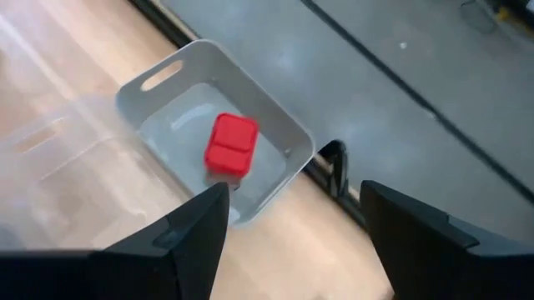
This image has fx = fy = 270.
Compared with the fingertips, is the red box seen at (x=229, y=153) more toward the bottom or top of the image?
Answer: The red box seen at (x=229, y=153) is nearer the top of the image than the fingertips.
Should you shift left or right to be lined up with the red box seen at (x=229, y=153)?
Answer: Pretty sure it's left.
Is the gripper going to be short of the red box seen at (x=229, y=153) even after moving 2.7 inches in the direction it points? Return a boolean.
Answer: True
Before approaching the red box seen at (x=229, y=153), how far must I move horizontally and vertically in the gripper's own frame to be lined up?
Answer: You'd move 1.9 inches left and 1.7 inches down.
